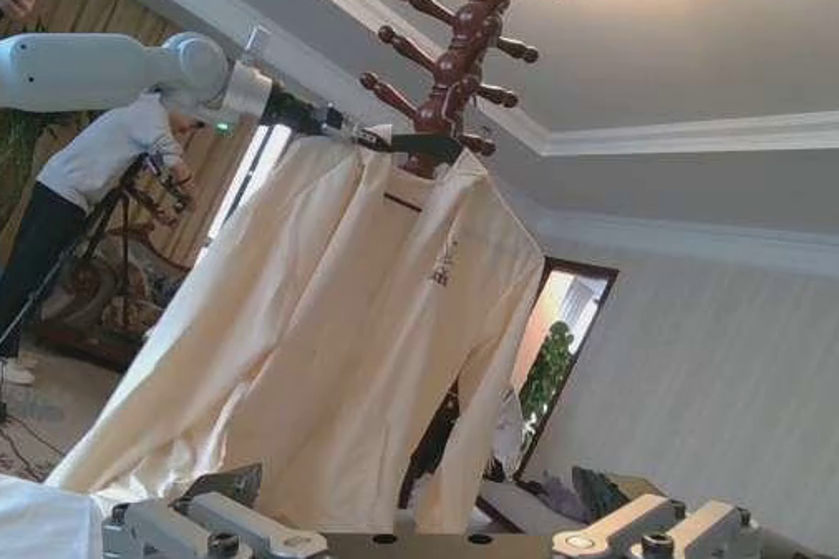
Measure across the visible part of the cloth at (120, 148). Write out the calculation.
Physical size ≈ 61.7 cm
Edge pixels: (50, 187), (167, 123)
Size in the image = √((167 - 50)² + (187 - 123)²) = 133 px
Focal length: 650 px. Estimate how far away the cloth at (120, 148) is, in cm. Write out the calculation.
Distance = focal length × physical size / size in the image = 650 × 61.7 / 133 = 301.5 cm
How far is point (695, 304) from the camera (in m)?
4.259
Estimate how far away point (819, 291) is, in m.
3.615
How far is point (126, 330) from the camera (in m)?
3.783
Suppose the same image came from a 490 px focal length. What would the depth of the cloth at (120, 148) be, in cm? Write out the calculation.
Distance = focal length × physical size / size in the image = 490 × 61.7 / 133 = 227.3 cm
